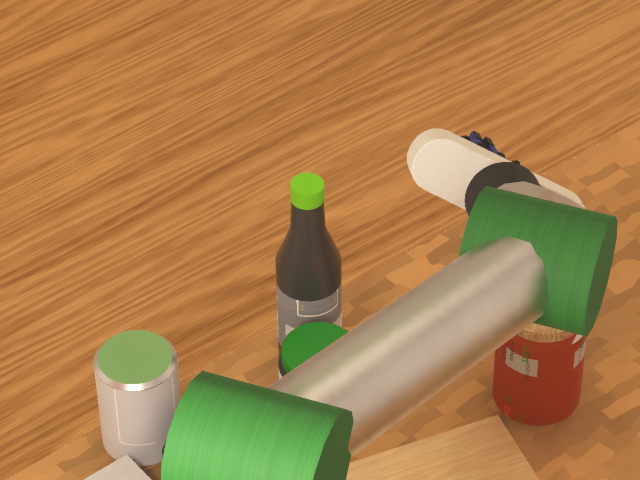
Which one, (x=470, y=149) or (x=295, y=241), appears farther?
(x=295, y=241)

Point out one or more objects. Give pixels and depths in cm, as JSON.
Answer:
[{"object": "can", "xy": [136, 394], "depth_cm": 189.1}]

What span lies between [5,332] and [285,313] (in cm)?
103.8

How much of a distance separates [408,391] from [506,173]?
0.283m

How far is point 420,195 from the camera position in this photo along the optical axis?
3.126m

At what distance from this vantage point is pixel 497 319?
1.477 meters

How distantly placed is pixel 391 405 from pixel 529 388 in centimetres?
57.2

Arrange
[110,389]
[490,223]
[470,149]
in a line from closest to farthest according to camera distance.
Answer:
[490,223] < [470,149] < [110,389]

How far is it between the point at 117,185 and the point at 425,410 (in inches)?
48.28

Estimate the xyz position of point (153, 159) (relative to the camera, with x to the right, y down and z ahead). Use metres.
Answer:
(-0.246, -0.119, 3.188)

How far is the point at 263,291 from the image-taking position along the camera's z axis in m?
2.987

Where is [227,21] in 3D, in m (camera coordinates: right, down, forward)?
(-0.147, -0.346, 3.424)

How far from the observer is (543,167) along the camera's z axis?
10.392 feet

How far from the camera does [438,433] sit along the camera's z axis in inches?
78.33

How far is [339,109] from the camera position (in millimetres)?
3266

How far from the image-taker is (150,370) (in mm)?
1900

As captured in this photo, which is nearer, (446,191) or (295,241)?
(446,191)

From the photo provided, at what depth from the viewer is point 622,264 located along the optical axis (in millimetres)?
2148
